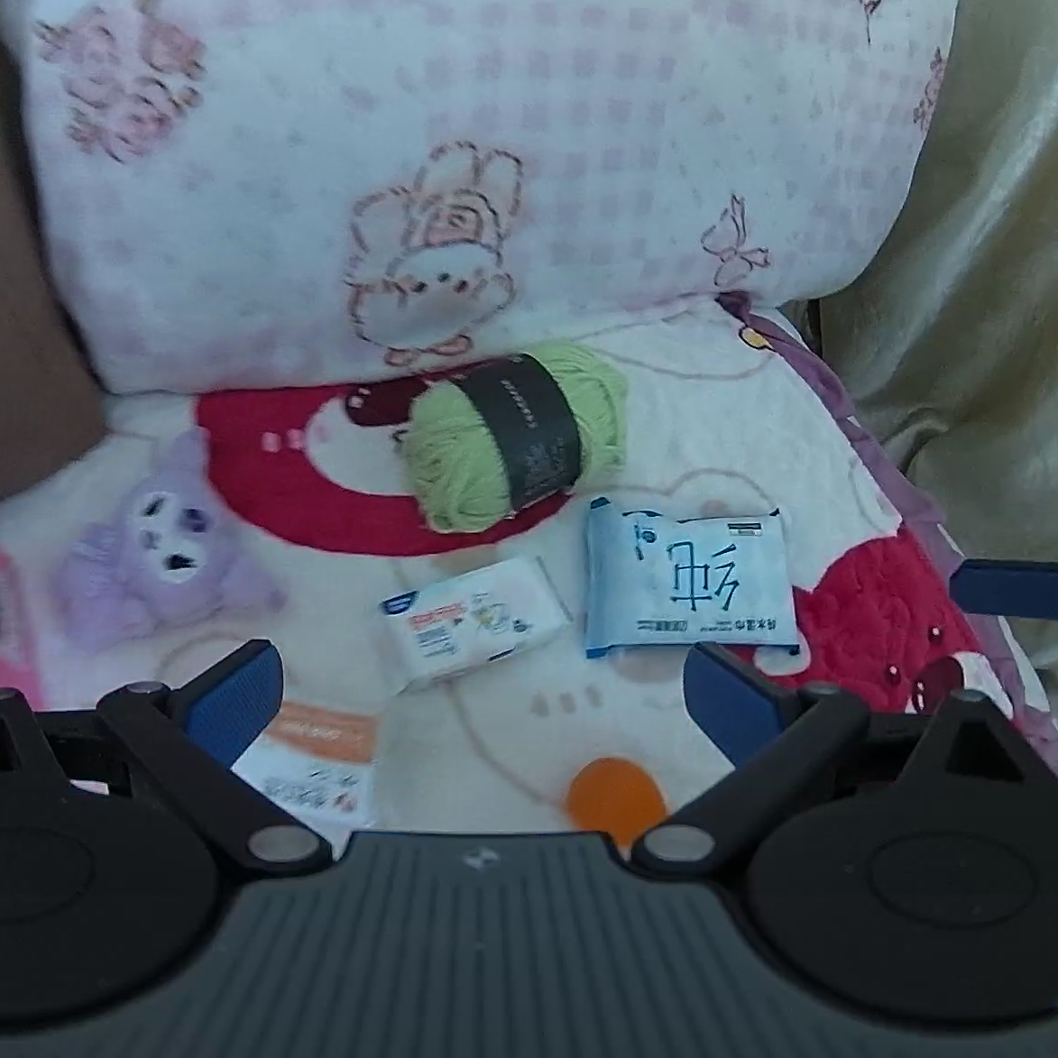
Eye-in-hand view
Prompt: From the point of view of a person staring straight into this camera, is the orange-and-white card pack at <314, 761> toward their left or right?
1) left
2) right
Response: 2

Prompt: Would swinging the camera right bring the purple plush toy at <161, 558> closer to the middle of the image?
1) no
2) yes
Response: 1

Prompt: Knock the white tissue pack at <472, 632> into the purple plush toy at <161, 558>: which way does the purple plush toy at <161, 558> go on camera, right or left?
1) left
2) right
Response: 1

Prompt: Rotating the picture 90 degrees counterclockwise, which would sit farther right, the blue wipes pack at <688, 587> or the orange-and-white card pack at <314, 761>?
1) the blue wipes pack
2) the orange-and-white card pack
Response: 2

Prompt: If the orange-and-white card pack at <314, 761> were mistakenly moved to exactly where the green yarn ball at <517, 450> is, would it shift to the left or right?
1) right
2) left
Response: 1

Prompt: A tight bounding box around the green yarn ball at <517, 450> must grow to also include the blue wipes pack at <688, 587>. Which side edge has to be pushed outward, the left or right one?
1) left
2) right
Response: 2

